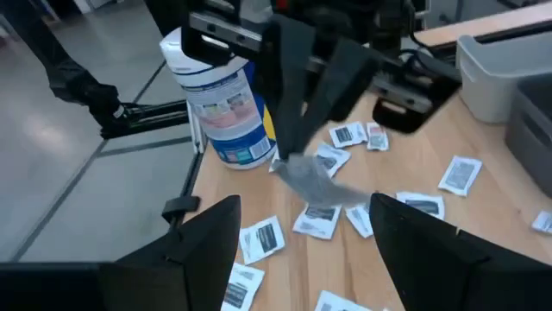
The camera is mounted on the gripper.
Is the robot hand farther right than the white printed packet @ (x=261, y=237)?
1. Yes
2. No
1.
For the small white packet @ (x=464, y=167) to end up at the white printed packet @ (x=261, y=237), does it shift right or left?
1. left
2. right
1.
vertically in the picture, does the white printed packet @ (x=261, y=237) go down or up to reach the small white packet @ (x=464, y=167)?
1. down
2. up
2.
